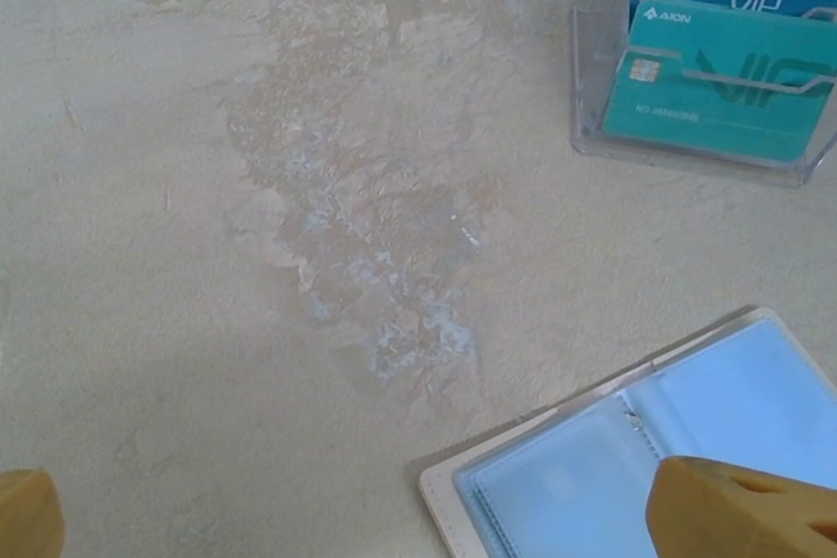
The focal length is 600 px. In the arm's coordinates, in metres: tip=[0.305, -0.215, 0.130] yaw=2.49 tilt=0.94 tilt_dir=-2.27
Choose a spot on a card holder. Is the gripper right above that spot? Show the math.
Card holder: at (715, 442)
Where the gripper would land: (322, 538)
Offset right in the picture ≈ 0.139 m
Offset up in the picture ≈ 0.032 m
Picture right, in the arm's axes = (cos(yaw), sin(yaw)) = (cos(2.49), sin(2.49)) = (-0.795, 0.606)
Picture up, in the arm's axes = (-sin(yaw), cos(yaw)) = (-0.606, -0.795)
Move = offset right · picture right + offset up · picture up = 0.139 · (-0.795, 0.606) + 0.032 · (-0.606, -0.795) = (-0.130, 0.059) m
New position = tip + move = (0.305, -0.215) + (-0.130, 0.059) = (0.175, -0.156) m
Distance to move = √((-0.130)² + 0.059²) = 0.143 m
Lined up (within 0.02 m)? 0.143 ≥ 0.02, so no
